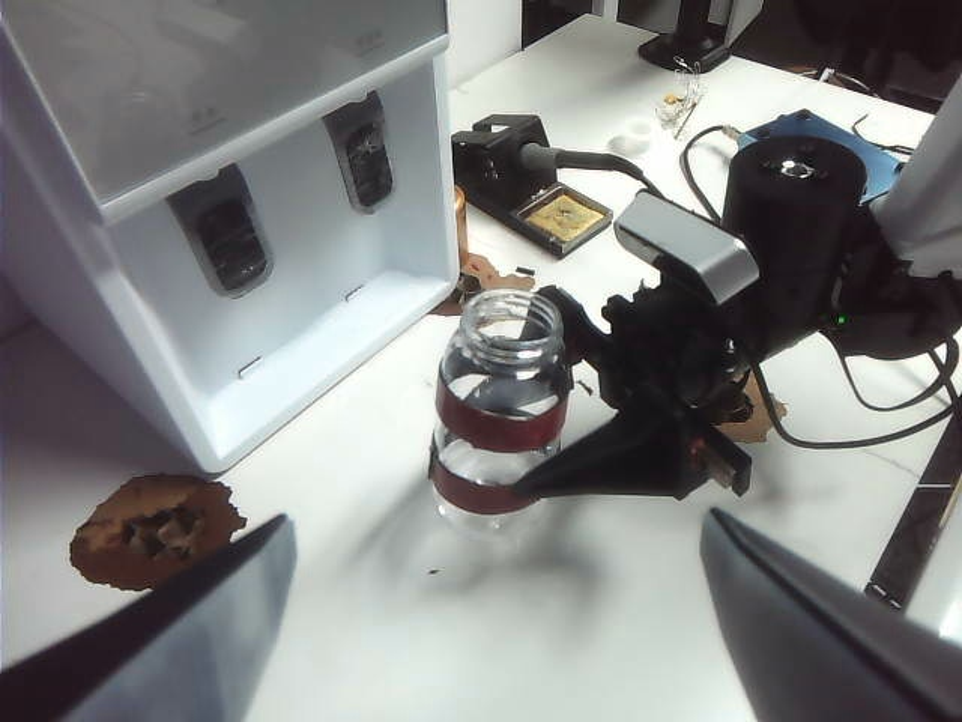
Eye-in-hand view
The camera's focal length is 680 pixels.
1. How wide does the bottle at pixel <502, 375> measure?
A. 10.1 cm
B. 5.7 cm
B
